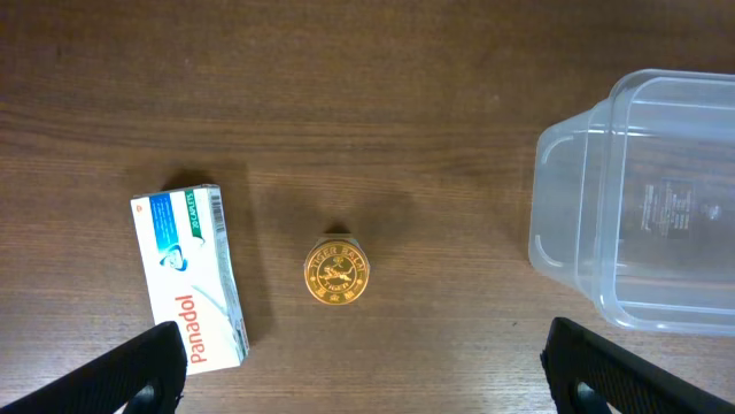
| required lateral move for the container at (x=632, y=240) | Right. |
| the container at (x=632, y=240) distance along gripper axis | 0.180 metres. |
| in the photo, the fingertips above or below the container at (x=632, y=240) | Below. |
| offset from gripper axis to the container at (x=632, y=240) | 0.208 metres right, 0.079 metres down. |
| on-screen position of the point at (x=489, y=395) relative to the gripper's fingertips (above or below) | Below. |
